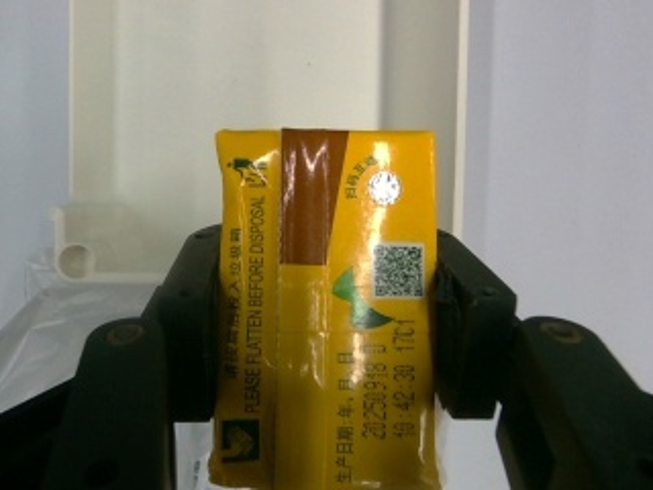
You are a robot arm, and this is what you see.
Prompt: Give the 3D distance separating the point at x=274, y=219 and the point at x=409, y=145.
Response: 1.2 inches

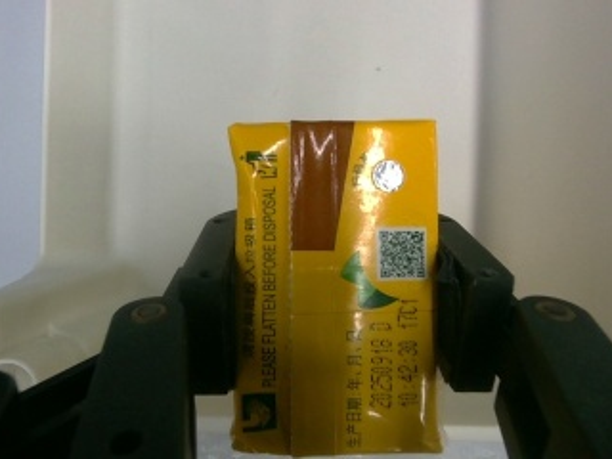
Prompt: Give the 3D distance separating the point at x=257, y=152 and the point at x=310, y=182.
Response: 0.5 inches

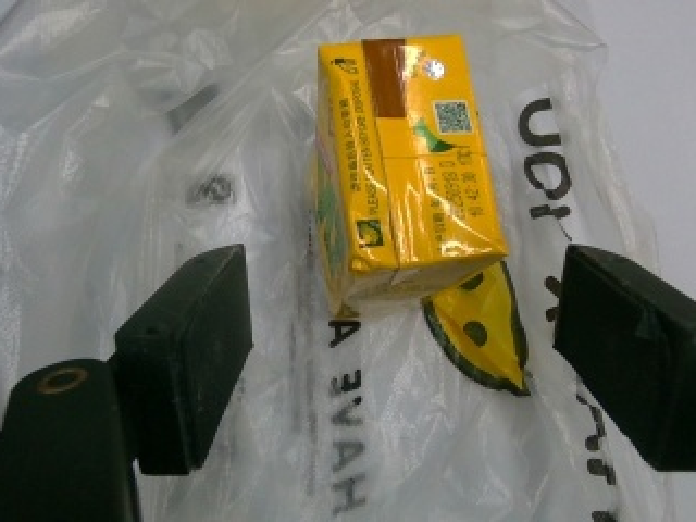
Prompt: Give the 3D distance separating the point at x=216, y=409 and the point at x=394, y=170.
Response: 2.7 inches

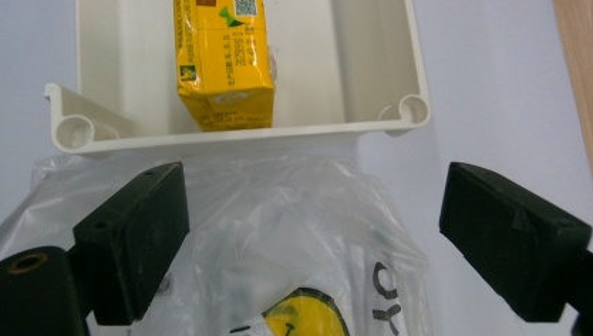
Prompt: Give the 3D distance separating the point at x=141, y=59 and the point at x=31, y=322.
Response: 9.0 inches

